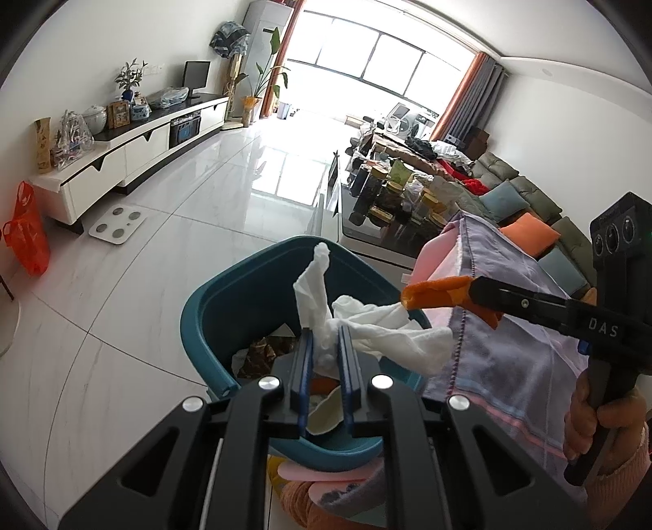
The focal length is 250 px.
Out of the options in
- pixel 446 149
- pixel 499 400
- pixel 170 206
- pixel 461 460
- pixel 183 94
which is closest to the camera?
pixel 461 460

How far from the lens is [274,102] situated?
2742mm

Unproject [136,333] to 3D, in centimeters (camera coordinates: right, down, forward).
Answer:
(-66.1, 21.3, 66.3)

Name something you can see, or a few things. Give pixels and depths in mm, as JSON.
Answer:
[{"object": "white tiled floor", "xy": [170, 252], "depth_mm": 960}]

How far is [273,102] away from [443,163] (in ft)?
7.445

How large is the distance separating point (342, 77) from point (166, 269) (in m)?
4.280

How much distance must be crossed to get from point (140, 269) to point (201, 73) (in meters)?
1.990

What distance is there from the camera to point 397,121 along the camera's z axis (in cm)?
292.9

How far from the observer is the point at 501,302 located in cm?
12.9

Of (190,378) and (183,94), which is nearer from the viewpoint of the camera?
(190,378)

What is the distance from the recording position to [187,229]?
1092 mm

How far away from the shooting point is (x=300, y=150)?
7.725ft

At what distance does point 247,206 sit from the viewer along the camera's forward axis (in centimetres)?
139.1

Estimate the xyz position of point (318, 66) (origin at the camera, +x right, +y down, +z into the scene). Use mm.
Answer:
(-159, -3558, 3281)

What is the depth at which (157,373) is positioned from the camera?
609mm

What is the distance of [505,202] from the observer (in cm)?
171.1

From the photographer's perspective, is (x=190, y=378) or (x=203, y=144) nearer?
(x=190, y=378)

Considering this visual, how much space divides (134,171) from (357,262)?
5.051 ft
